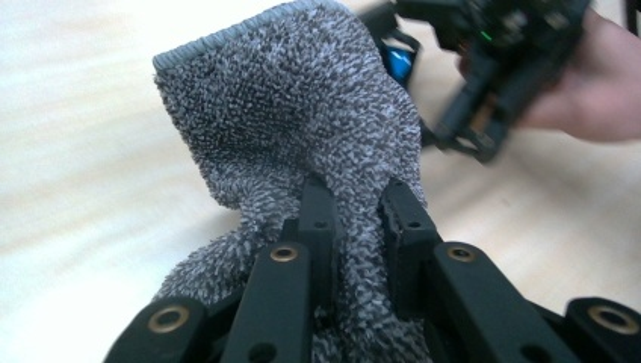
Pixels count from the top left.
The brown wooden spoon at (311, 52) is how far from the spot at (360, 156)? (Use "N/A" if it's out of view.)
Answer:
N/A
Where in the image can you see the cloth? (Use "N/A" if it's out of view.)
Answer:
(303, 129)
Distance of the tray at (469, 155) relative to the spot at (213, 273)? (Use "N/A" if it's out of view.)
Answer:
N/A
